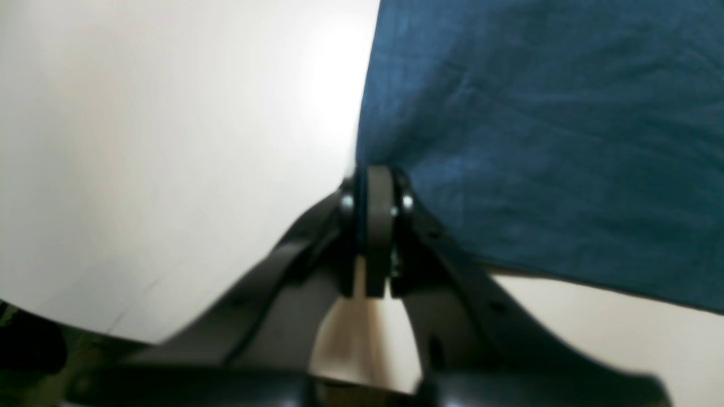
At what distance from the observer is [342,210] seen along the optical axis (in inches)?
3.79

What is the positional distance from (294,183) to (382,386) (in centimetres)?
10.1

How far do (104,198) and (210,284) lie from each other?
70 mm

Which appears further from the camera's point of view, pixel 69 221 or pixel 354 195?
pixel 69 221

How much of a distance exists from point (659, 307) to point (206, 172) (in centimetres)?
22.4

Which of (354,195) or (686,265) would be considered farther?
(686,265)

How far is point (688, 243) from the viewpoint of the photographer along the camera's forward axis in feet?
0.478

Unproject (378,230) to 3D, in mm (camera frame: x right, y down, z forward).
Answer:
(3, 7, 97)

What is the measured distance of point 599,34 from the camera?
168 mm

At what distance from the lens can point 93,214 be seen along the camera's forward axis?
0.148 meters

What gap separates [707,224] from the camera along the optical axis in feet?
0.485

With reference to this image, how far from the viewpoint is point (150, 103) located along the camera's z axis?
0.527 ft

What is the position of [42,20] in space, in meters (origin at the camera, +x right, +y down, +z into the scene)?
(-0.186, -0.107, 0.170)

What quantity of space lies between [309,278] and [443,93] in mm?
112

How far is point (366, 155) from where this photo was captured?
0.135 m

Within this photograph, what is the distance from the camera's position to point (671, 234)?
0.147 m

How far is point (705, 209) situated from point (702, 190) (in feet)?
0.033

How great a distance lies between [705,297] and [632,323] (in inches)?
1.51

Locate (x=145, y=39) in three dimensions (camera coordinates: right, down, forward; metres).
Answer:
(-0.124, -0.093, 0.168)

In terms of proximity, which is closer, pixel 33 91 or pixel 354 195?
pixel 354 195

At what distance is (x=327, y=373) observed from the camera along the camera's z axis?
0.445 ft
